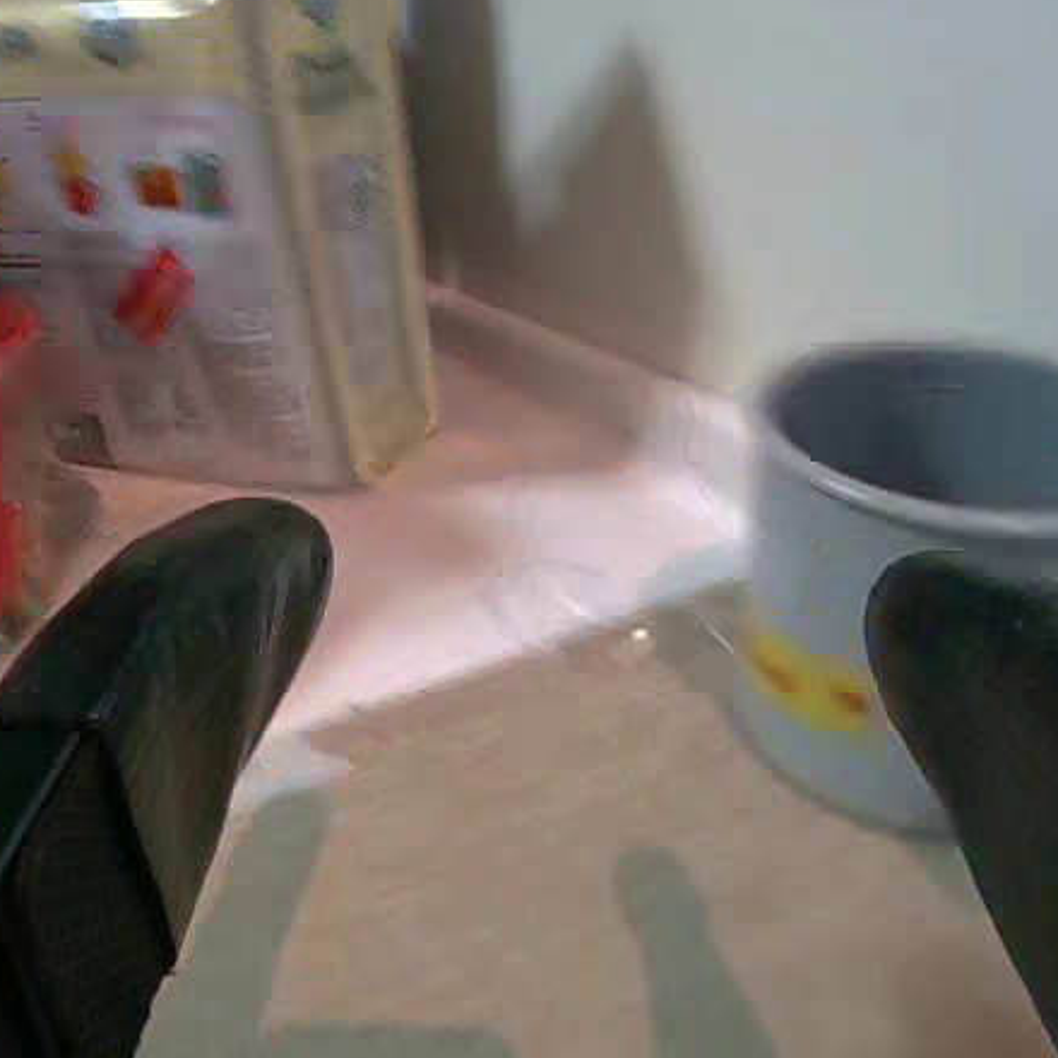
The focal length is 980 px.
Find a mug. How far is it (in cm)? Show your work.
Location: (900, 450)
Edges: (755, 742), (1049, 364)
Size in the image = √((1049 − 755)² + (742 − 364)²) = 479 px
Physical size ≈ 10.6 cm
Distance = focal length × physical size ÷ size in the image = 980 × 10.6 ÷ 479 = 21.7 cm
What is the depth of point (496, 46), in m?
0.387
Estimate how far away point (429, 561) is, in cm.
30.5
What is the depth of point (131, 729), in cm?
6.6
